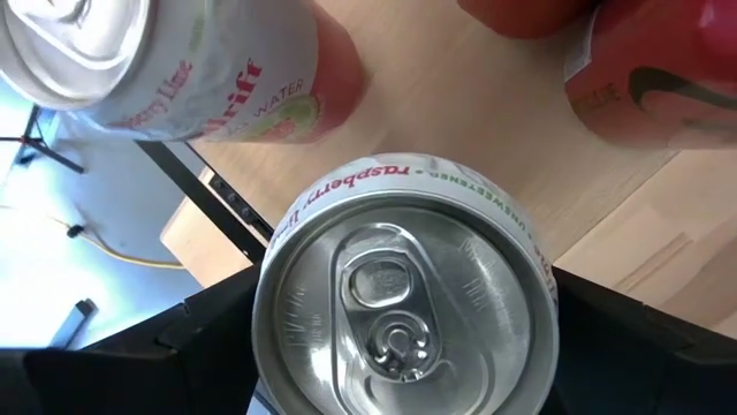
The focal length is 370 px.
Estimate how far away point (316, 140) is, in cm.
19.4
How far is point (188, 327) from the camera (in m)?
0.064
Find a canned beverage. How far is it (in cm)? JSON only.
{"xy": [405, 322], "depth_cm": 7.7}
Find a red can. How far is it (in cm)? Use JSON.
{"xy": [651, 65], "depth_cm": 8.4}
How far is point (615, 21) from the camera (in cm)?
10.0
